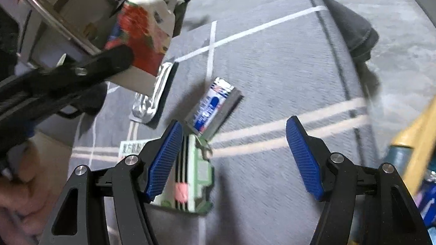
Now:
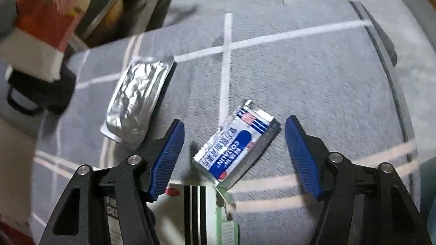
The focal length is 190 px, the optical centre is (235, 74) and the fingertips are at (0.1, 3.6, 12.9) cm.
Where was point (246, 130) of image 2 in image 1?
[215, 96]
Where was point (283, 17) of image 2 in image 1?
[251, 17]
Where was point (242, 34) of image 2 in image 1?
[222, 35]
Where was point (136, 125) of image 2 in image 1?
[150, 106]
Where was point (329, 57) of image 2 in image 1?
[281, 41]
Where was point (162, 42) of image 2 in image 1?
[169, 48]
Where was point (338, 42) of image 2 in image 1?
[290, 28]
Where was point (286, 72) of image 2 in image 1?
[249, 57]
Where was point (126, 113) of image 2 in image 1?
[144, 100]
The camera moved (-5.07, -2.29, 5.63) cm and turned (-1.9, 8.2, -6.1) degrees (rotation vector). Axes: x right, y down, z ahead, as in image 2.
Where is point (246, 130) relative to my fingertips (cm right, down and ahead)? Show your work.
In image 1: (215, 96)
Lens distortion: small
Corrected for the turn = (215, 96) rotated by (1.9, -8.2, 6.1) degrees = (185, 86)
Disparity in x = 185 - 246 = -61 px
Pixels from centre = 185 - 235 = -50 px
Depth = (focal length × move right - pixels from centre × move ahead) / disparity = (190 × (-5.07) - (-50) × 5.63) / (-61) = (-963.3 - (-281.5)) / (-61) = -681.8 / (-61) = 11.2 cm
Right of the camera = (x - centre x) × depth / focal length = (246 - 235) × 11.2 / 190 = 0.6 cm
Down from the camera = (y - centre y) × depth / focal length = (130 - 74) × 11.2 / 190 = 3.3 cm
Offset = (right, down, depth) - fingertips = (0.6, 3.3, 11.2) - (0.1, 3.6, 12.9) = (0.5, -0.3, -1.7) cm
Between the fingers? yes
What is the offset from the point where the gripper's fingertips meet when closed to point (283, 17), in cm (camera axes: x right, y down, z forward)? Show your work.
In image 1: (251, 17)
Lens distortion: small
Corrected for the turn = (251, 17) rotated by (1.9, -8.2, 6.1) degrees = (230, 11)
Disparity in x = 230 - 283 = -53 px
Pixels from centre = 230 - 235 = -5 px
Depth = (focal length × move right - pixels from centre × move ahead) / disparity = (190 × (-5.07) - (-5) × 5.63) / (-53) = (-963.3 - (-28.15)) / (-53) = -935.15 / (-53) = 17.6 cm
Right of the camera ≈ 4.7 cm
Down from the camera ≈ -5.6 cm
Offset = (right, down, depth) - fingertips = (4.7, -5.6, 17.6) - (0.1, 3.6, 12.9) = (4.6, -9.2, 4.7) cm
Between the fingers? no
